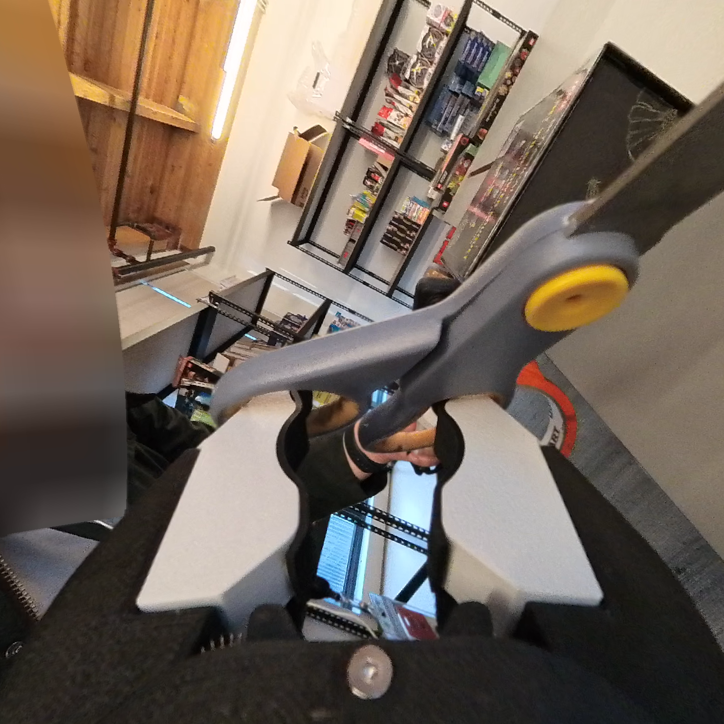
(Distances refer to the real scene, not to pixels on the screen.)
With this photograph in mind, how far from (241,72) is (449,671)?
207.48 inches

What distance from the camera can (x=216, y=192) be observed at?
4.722 metres

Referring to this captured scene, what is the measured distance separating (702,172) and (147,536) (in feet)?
0.359

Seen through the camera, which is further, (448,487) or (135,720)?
(448,487)

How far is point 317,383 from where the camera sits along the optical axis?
10.7 cm

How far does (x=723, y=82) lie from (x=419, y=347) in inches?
2.47

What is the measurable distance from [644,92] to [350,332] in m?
0.176

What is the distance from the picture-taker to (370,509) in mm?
1657

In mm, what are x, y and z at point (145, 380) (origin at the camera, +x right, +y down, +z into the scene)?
(-1246, 120, 2331)

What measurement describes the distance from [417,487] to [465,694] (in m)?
2.368

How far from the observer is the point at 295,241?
13.996ft

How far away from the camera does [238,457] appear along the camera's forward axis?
9.0cm

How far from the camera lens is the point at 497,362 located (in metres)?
0.094

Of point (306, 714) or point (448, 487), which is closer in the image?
point (306, 714)

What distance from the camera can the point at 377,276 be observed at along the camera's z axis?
4.814 meters

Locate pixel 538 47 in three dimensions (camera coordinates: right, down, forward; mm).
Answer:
(565, -991, 1331)

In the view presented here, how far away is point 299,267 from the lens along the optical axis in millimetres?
4894

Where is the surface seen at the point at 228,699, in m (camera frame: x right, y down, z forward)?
(-0.016, 0.041, 0.045)

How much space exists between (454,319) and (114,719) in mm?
87

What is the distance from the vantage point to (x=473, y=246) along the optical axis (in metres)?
0.239
